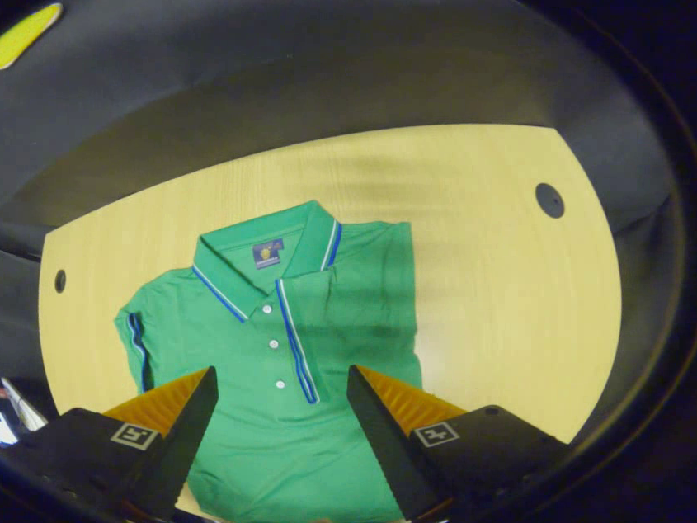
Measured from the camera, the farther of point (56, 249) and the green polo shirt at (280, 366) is point (56, 249).
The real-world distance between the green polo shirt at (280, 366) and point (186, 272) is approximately 16.9 cm.
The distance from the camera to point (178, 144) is 24.7 cm.
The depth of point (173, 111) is 18.6 cm.
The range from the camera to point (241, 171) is 32.3 cm.
